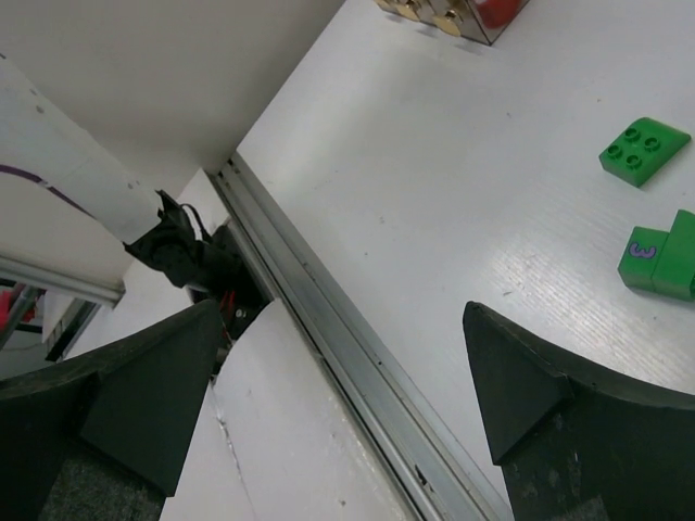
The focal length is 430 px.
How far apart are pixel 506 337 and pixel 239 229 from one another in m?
0.57

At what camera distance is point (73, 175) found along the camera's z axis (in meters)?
0.40

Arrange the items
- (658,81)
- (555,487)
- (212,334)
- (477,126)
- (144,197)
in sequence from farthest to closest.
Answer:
(144,197) → (477,126) → (658,81) → (212,334) → (555,487)

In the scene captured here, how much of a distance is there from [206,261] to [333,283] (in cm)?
17.3

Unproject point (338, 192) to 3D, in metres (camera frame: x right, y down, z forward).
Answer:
(-0.023, -0.079, 0.521)

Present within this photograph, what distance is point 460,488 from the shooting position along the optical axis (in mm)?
312

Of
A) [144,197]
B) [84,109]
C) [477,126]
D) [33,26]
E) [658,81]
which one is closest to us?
[658,81]

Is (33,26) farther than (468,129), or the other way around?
(33,26)

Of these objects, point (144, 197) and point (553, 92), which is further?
point (144, 197)

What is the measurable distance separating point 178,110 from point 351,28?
1.028ft

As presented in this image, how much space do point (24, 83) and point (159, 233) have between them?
178 mm

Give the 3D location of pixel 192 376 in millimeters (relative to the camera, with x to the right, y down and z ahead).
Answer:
(-49, 35, 125)

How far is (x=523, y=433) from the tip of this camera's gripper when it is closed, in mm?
72

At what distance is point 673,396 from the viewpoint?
2.77 inches

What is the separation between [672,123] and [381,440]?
0.34 m

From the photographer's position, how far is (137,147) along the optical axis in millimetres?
709

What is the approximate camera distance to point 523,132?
0.39 m

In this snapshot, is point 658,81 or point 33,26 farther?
point 33,26

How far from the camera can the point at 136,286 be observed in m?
0.78

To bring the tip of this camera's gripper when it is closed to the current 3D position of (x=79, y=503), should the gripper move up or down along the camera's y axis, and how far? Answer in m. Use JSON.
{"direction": "down", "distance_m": 0.026}

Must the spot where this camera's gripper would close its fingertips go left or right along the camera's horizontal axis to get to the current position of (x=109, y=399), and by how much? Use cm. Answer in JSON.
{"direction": "left", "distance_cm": 4.3}

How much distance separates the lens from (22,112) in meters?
0.35

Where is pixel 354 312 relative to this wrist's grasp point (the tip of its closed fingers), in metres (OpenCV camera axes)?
(0.003, 0.037, 0.288)

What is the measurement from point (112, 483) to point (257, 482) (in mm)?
391

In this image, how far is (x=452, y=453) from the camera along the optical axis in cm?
32.4

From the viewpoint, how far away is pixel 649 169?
0.974 ft

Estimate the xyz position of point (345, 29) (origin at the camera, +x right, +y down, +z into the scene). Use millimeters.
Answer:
(-17, -353, 656)
